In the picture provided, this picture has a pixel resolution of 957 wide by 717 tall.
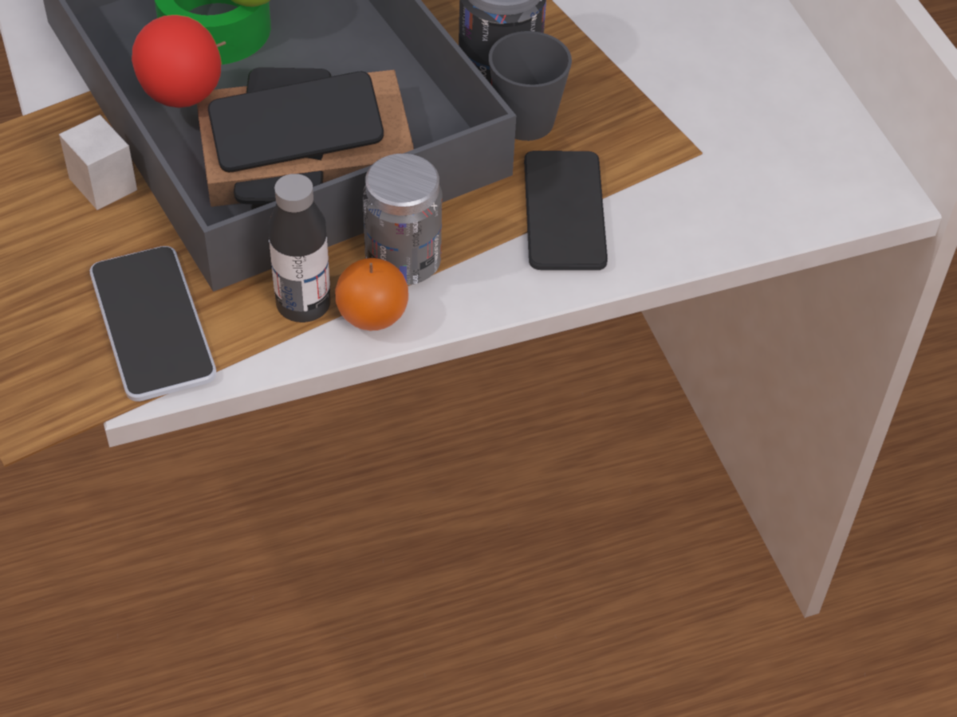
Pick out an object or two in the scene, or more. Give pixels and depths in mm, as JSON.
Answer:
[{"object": "jar", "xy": [403, 215], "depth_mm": 1381}, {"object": "cup", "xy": [530, 68], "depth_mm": 1570}]

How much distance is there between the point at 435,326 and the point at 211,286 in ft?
0.643

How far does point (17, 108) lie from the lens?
260.8 centimetres

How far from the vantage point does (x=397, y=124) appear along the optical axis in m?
1.527

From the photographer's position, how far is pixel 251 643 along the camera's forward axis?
6.682 ft

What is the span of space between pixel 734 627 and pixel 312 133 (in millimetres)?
917

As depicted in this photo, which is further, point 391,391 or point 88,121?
point 391,391

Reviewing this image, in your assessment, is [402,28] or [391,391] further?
[391,391]

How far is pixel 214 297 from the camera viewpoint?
1436 millimetres

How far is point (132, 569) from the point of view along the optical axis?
2097 mm

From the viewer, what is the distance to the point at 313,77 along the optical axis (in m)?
1.552

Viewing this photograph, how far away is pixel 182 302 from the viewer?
142.1 cm

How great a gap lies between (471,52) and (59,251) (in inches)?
16.78

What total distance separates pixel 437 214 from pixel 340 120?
0.523ft

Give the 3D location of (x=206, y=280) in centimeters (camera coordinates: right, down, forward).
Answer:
(-23.5, -6.8, 144.5)

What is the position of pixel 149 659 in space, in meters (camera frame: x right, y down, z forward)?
(-0.398, 0.365, 2.019)

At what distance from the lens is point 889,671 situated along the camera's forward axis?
6.683ft

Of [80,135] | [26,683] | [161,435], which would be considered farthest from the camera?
[161,435]
